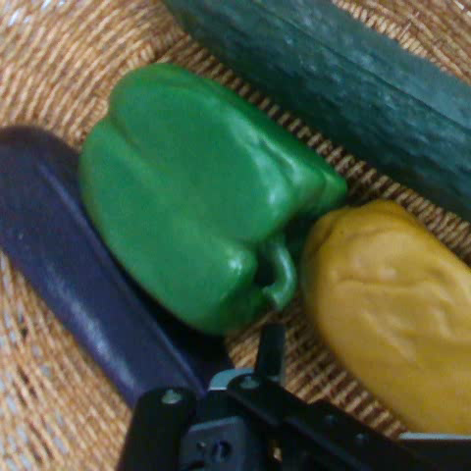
Verify: width of the green bell pepper at <196, 191> > 5 cm?
=> Yes
Any idea how far the lumpy yellow-orange vegetable at <423, 314> is from the long cucumber at <442, 128>? Answer in centimeters. Number only.
=> 6
What depth does the camera see the dark purple aubergine at <70, 266> at? Answer in centimeters. Number only.
=> 20
Depth of the lumpy yellow-orange vegetable at <423, 314> from the viewer? Answer in centimeters. Number only.
=> 16
